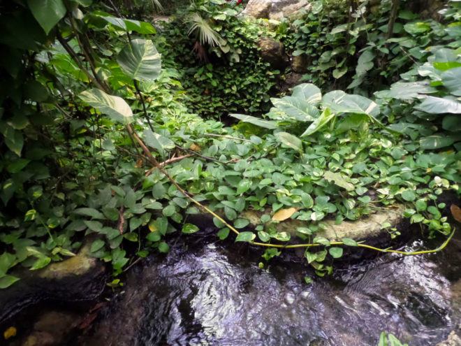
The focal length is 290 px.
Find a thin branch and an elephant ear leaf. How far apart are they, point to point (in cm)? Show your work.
Thin branch: at (79, 61), depth ≈ 127.9 cm
Elephant ear leaf: at (108, 105), depth ≈ 125.9 cm
Offset in the image plane ≈ 23.8 cm
Depth offset = 127.9 − 125.9 = 2.0 cm
Straight-line distance = √(offset in the image plane² + depth offset²) = √(23.8² + 2.0²) = 23.9 cm
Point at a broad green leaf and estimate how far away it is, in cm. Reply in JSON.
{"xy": [350, 103], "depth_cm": 215.9}
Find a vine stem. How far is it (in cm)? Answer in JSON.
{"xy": [269, 245], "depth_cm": 159.0}
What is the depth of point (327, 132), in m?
2.078
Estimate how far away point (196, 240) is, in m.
1.736
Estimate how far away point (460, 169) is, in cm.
171.7
